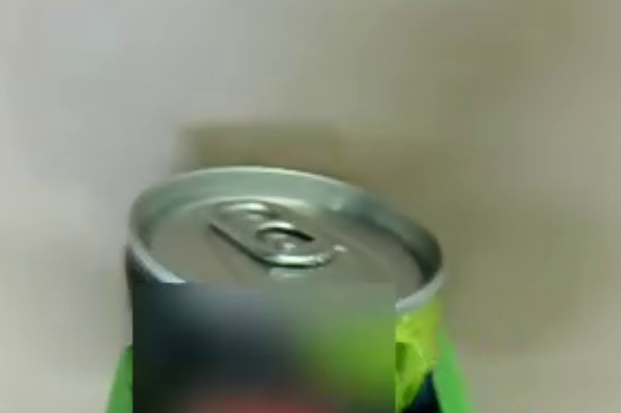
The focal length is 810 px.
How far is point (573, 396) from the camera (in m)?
0.164
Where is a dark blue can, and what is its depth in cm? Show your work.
Position in the image: (266, 319)
Edge pixels: (134, 408), (397, 411)
Span in the image = sqrt((397 - 134)^2 + (411 - 408)^2) = 263 px
Actual span ≈ 3.5 cm
Depth = focal length * actual span / span in the image = 810 * 3.5 / 263 = 10.8 cm
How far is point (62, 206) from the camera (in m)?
0.150
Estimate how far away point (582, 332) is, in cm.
15.8
